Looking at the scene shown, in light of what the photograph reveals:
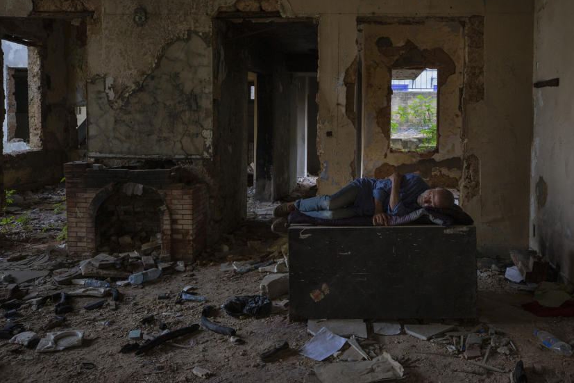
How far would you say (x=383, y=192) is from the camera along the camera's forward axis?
14.7ft

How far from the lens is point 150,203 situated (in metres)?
6.55

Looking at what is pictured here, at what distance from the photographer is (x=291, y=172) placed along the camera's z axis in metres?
11.9

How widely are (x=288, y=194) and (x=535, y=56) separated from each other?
21.7 ft

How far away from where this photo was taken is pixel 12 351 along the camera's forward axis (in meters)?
3.71

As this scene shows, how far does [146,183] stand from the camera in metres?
6.00

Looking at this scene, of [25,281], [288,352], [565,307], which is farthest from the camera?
[25,281]

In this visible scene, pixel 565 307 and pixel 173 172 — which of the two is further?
pixel 173 172

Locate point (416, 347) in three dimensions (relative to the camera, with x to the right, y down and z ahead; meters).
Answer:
(0.96, 1.15, 3.76)

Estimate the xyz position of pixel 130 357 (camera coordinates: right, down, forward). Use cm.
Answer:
(-112, 118, 363)

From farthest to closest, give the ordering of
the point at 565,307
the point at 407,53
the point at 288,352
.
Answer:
the point at 407,53 > the point at 565,307 > the point at 288,352

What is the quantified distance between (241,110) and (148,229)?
8.04 feet

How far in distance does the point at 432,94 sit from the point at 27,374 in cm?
1587

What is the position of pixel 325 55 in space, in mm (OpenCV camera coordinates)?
(457, -1620, 6035)

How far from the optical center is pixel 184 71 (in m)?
6.12

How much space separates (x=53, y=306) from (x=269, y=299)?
1.97 metres

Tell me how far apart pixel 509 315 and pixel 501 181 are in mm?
2137

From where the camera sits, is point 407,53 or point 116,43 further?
point 407,53

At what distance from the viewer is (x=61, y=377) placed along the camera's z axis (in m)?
3.34

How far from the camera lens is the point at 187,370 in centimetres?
345

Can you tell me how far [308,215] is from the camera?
4.56 m

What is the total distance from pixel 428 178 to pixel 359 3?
245 inches

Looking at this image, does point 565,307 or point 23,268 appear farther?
point 23,268
